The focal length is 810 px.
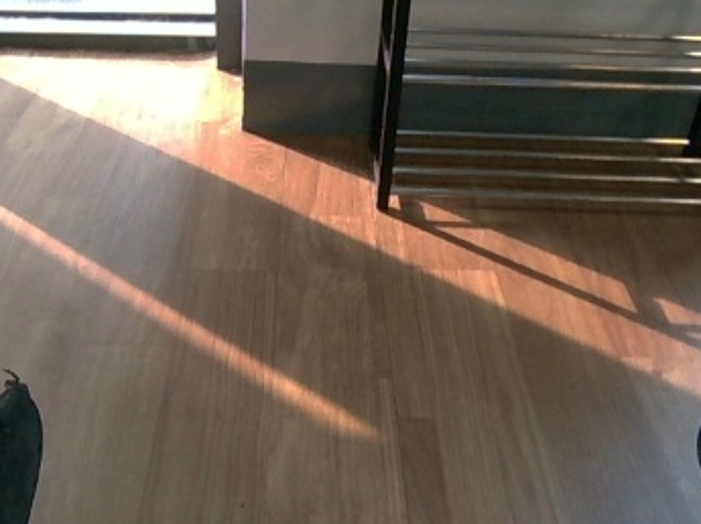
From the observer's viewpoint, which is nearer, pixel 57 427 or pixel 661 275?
pixel 57 427

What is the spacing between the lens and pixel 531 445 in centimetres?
75.5

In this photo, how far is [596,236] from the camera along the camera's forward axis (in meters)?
1.03

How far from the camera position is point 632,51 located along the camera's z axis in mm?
1207

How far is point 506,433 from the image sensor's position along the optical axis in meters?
0.77

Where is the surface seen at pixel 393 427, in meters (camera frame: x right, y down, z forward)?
(0.039, 0.154, 0.763)

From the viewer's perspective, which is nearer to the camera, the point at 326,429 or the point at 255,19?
the point at 326,429

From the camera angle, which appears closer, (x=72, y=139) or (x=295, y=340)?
(x=295, y=340)

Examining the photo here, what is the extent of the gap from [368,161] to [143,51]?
23.13 inches

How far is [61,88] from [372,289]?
2.477ft

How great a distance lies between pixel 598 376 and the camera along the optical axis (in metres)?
0.83

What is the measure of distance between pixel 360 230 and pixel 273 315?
0.20m

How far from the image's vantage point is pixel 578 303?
3.029ft

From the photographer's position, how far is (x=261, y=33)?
1.17 m

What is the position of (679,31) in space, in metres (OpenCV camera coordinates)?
(0.476, -0.335, 1.202)

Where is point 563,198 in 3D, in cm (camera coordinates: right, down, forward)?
(27.8, -8.4, 108.4)

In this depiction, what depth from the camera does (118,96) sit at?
133.3 centimetres

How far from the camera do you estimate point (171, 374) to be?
79.8cm

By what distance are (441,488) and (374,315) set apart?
0.23 meters

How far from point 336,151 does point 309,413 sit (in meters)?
0.53

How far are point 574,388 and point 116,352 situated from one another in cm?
45.9
